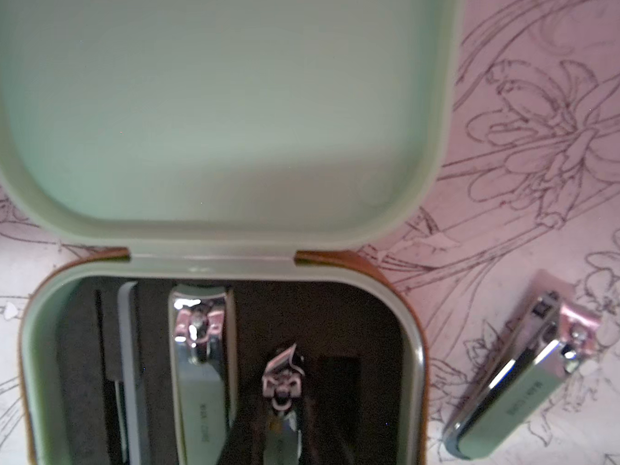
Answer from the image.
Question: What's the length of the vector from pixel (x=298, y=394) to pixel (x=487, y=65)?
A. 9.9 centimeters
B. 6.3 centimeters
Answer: A

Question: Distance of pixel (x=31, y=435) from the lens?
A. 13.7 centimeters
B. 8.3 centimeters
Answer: B

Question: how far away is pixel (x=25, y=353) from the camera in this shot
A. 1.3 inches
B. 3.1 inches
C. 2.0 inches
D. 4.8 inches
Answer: B

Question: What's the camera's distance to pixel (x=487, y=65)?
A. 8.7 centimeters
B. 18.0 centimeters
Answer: A

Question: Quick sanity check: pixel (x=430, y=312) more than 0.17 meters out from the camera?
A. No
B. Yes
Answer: A

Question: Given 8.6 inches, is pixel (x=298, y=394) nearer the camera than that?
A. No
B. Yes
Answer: B

